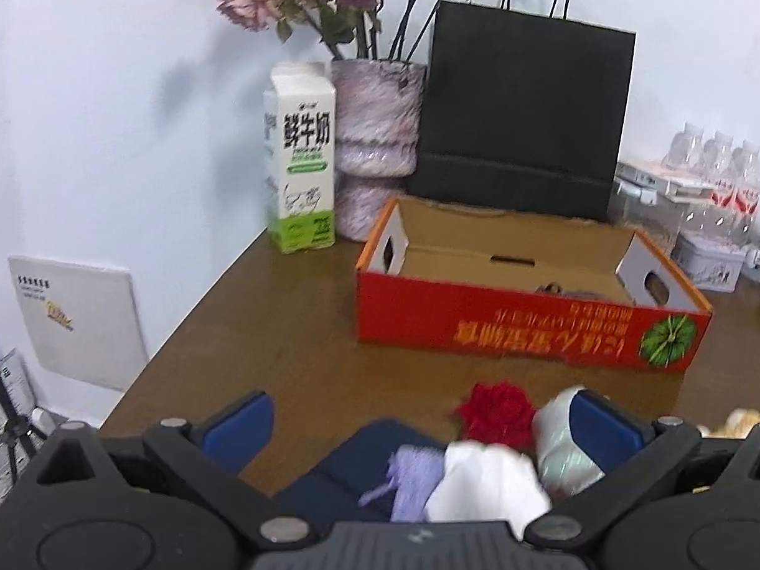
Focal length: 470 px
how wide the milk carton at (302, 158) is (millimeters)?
80
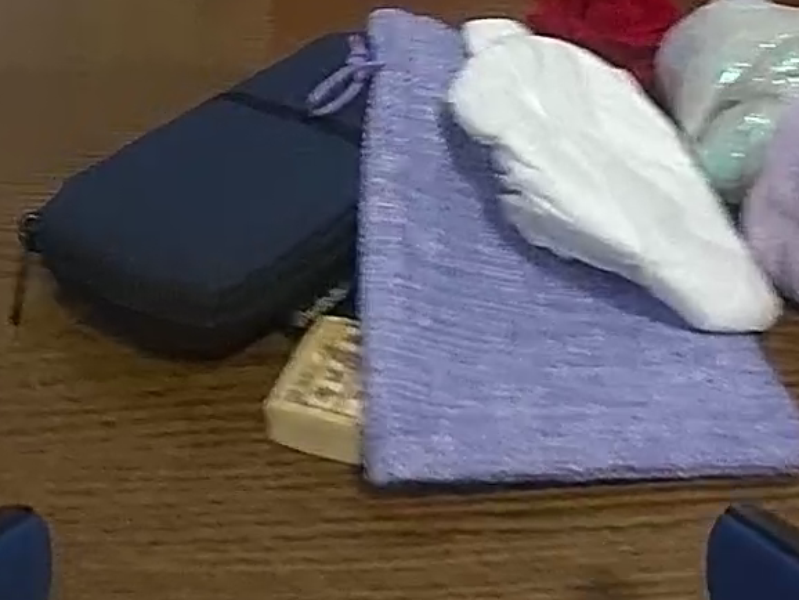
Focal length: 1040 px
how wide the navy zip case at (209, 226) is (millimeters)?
79
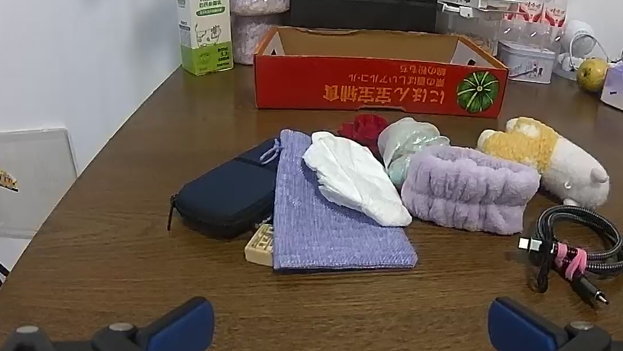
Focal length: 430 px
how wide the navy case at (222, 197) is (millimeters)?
80
